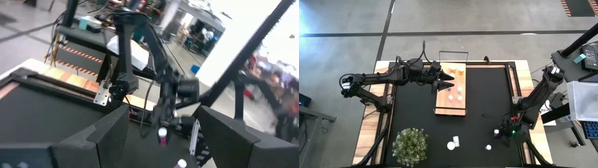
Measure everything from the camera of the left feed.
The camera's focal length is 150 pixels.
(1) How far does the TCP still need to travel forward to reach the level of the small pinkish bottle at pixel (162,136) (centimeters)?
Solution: 29.2cm.
